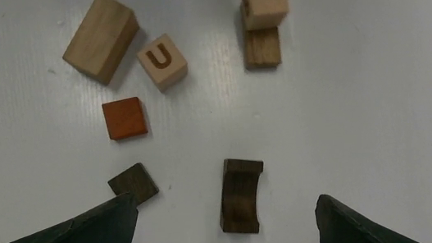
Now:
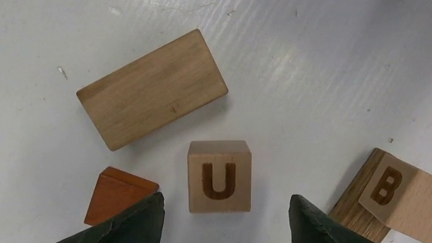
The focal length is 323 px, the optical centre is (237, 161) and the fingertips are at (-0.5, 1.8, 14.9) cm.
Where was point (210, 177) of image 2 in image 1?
[154, 58]
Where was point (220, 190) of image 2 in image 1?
[164, 61]
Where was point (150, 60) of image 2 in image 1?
[87, 19]
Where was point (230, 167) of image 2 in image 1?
[160, 46]
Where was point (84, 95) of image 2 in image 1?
[66, 56]
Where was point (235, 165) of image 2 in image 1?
[162, 43]
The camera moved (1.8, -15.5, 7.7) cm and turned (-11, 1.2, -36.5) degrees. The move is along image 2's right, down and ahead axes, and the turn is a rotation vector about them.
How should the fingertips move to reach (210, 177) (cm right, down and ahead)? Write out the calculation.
Same point in image 1: (154, 58)
Lens distortion: small
With the camera's turn undone = (154, 58) rotated by (11, -1.2, 36.5) degrees = (245, -48)
Shift in y = -48 - 177 = -225 px
Pixels from centre = -48 - 161 = -209 px
Depth = (focal length × move down - pixels from centre × move ahead) / shift = (323 × (-15.5) - (-209) × 7.7) / (-225) = (-5006.5 - (-1609.3)) / (-225) = -3397.2 / (-225) = 15.1 cm
Right of the camera = (x - centre x) × depth / focal length = (210 - 237) × 15.1 / 323 = -1.3 cm
Down from the camera = (y - centre y) × depth / focal length = (177 - 161) × 15.1 / 323 = 0.7 cm
From the fingertips = (right, down, depth) - fingertips = (-1.3, 0.7, 15.1) - (-0.5, 1.8, 14.9) = (-0.8, -1.1, 0.2) cm
If I closed now, would that point be between the fingertips? maybe
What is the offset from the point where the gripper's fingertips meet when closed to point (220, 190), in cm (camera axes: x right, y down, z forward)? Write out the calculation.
Same point in image 1: (164, 61)
Lens distortion: small
With the camera's turn undone = (164, 61) rotated by (11, -1.2, 36.5) degrees = (252, -38)
Shift in y = -38 - 190 = -228 px
Pixels from centre = -38 - 161 = -199 px
Depth = (focal length × move down - pixels from centre × move ahead) / shift = (323 × (-15.5) - (-199) × 7.7) / (-228) = (-5006.5 - (-1532.3)) / (-228) = -3474.2 / (-228) = 15.2 cm
Right of the camera = (x - centre x) × depth / focal length = (220 - 237) × 15.2 / 323 = -0.8 cm
Down from the camera = (y - centre y) × depth / focal length = (190 - 161) × 15.2 / 323 = 1.4 cm
From the fingertips = (right, down, depth) - fingertips = (-0.8, 1.4, 15.2) - (-0.5, 1.8, 14.9) = (-0.3, -0.4, 0.3) cm
If I closed now, would that point be between the fingertips? maybe
